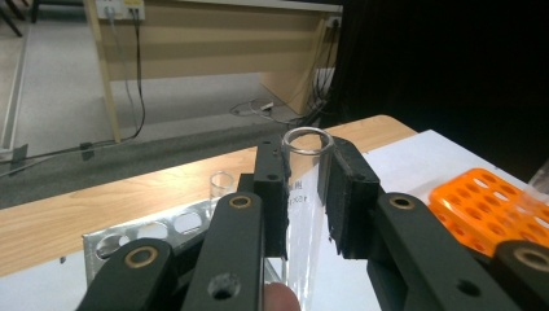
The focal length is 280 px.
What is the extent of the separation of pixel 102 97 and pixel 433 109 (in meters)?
1.898

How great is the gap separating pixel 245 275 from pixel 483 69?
48.04 inches

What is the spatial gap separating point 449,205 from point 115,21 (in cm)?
134.7

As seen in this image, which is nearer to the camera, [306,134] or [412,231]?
[412,231]

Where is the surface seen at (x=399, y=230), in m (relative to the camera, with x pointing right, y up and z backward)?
(0.028, -0.017, -0.063)

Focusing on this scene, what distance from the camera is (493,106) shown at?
95.9 centimetres

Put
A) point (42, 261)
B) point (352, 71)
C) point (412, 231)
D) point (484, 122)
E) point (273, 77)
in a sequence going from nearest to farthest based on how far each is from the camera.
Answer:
point (412, 231), point (42, 261), point (484, 122), point (352, 71), point (273, 77)

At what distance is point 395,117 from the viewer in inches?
52.26

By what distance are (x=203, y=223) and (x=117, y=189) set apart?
192 millimetres

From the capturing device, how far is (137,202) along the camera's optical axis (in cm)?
32.1

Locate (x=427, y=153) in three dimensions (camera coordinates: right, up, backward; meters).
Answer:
(0.260, 0.004, -0.474)

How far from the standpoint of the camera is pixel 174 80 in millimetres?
2172

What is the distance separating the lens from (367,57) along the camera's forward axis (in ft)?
4.420

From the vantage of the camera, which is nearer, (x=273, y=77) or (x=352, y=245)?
(x=352, y=245)

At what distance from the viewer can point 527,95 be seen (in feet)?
2.872

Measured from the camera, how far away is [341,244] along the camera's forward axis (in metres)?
0.087

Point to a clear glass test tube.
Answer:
(308, 141)

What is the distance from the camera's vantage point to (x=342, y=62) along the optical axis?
54.29 inches
